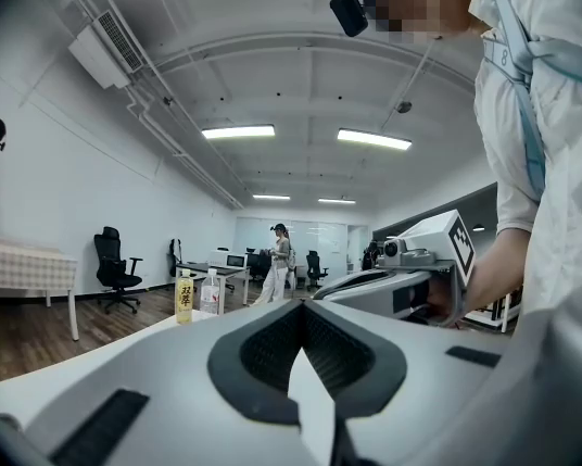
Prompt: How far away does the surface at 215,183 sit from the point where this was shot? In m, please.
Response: From where the picture was taken, the surface at 215,183 is about 4.13 m away.

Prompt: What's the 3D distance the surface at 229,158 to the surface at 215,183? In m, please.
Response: The 3D distance between the surface at 229,158 and the surface at 215,183 comes to 0.93 m.

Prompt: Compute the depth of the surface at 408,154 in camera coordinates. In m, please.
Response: From the lens, the surface at 408,154 is about 3.28 m away.

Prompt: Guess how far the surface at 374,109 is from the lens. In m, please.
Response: Relative to the camera, the surface at 374,109 sits at a depth of 2.29 m.

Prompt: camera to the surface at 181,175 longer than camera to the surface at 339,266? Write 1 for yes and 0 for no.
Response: 0

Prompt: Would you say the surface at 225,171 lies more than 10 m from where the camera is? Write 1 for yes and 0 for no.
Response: 0

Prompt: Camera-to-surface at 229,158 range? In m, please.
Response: Looking through the camera, the surface at 229,158 is about 4.41 m away.

